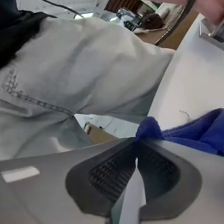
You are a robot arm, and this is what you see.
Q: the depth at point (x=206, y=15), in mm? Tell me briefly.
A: Point (x=206, y=15) is at a depth of 75 mm.
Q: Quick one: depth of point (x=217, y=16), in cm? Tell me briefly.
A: From where the picture was taken, point (x=217, y=16) is about 6.5 cm away.
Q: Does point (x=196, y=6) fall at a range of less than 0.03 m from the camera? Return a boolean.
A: False
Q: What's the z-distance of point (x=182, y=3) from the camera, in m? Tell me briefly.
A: Relative to the camera, point (x=182, y=3) sits at a depth of 0.075 m.
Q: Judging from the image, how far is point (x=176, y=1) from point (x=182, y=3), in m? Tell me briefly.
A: Between point (x=176, y=1) and point (x=182, y=3), the distance is 0.007 m.
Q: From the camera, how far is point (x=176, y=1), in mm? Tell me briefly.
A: Point (x=176, y=1) sits 76 mm from the camera.
